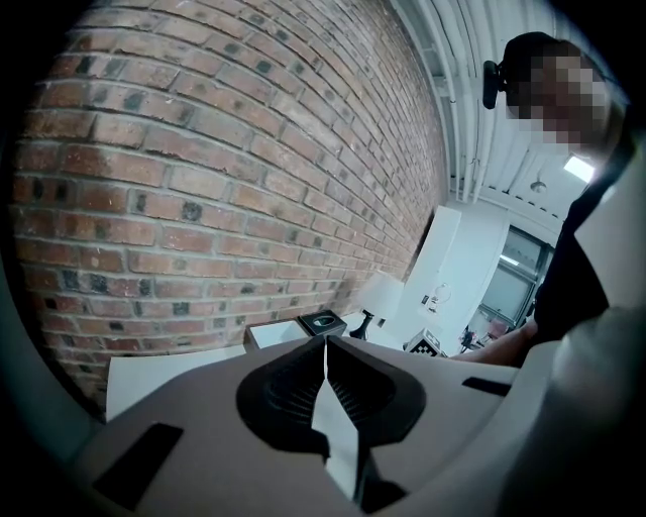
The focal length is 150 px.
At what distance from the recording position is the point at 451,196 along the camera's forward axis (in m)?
2.128

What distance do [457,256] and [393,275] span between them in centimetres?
169.0

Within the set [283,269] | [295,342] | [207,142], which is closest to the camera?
[295,342]

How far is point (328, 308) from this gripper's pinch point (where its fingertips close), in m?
0.673

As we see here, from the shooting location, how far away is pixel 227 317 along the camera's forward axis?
0.386 metres

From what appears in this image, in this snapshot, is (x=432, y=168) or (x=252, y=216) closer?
(x=252, y=216)

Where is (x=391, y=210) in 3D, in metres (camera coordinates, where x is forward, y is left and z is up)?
(0.794, -0.382, 0.268)

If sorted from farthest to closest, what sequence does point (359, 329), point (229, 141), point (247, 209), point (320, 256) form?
point (359, 329) → point (320, 256) → point (247, 209) → point (229, 141)

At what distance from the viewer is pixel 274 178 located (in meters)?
0.331

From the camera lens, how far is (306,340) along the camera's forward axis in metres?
0.099

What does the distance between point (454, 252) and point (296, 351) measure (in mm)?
2918

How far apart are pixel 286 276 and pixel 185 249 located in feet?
0.960

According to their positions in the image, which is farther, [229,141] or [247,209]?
[247,209]

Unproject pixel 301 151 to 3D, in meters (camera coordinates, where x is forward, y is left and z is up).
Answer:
(0.344, 0.057, 0.274)

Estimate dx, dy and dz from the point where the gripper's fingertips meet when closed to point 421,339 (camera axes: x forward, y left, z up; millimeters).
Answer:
(186, -223, -139)

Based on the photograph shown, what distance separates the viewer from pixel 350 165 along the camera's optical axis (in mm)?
471

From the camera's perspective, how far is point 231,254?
0.336 m

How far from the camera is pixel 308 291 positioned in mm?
587

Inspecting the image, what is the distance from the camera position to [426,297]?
178.1cm

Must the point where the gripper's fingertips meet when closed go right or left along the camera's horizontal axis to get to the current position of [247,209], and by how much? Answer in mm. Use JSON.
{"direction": "left", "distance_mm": 182}

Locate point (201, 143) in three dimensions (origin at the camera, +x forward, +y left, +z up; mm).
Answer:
(200, 230, 216)

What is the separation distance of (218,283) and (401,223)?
107.4cm

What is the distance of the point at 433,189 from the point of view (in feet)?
4.218

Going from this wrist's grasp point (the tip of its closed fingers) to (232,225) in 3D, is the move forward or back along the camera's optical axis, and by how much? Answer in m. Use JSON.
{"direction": "forward", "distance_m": 0.203}

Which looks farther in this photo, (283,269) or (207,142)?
(283,269)

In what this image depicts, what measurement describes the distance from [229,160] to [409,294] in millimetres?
1830

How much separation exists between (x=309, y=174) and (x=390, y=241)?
75.3 cm
